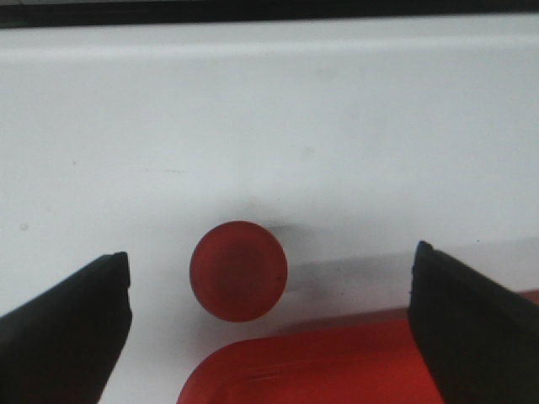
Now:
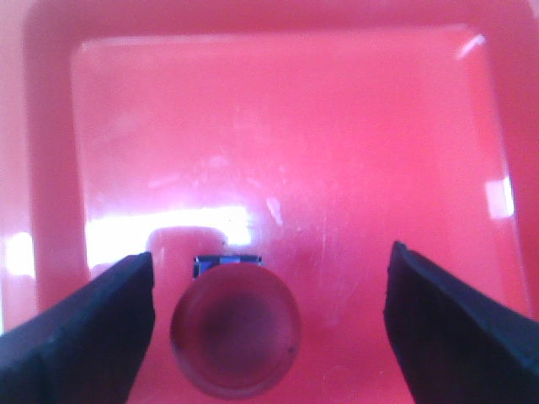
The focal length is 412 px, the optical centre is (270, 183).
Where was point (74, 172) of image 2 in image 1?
out of view
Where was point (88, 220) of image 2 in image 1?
out of view
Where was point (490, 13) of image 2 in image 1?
out of view
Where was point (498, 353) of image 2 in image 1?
on the gripper
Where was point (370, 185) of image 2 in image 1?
out of view
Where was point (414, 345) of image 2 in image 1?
on the gripper
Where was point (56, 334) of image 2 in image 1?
on the gripper
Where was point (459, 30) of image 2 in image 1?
out of view
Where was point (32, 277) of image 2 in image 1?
out of view
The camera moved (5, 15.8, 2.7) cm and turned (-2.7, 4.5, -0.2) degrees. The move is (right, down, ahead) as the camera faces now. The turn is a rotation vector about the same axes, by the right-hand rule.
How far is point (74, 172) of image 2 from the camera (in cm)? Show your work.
Match in image 1: out of view, so can't triangulate
Estimated depth ~ 18.5 cm
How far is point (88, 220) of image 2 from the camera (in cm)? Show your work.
Match in image 1: out of view, so can't triangulate
Estimated depth ~ 18.5 cm
